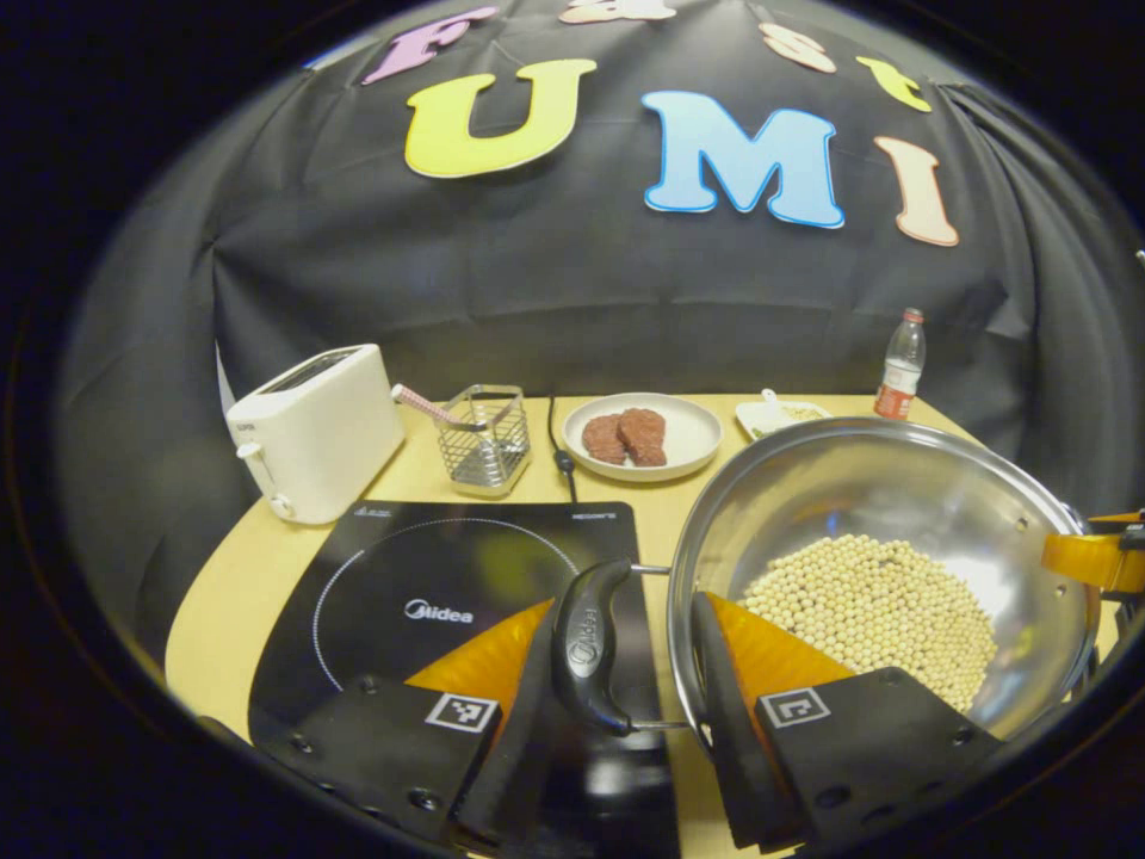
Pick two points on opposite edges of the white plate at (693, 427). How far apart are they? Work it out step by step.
Actual span: about 21.3 cm
Edge pixels: (563, 437), (720, 437)
Apparent span = 720 - 563 = 157 px
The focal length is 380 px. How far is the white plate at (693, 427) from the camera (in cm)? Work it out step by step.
Depth = focal length * actual span / apparent span = 380 * 21.3 / 157 = 51.6 cm
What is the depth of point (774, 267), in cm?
54.7
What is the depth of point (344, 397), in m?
0.367
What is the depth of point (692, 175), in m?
0.476
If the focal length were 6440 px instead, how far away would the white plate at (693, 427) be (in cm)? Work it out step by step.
Depth = focal length * actual span / apparent span = 6440 * 21.3 / 157 = 873.7 cm
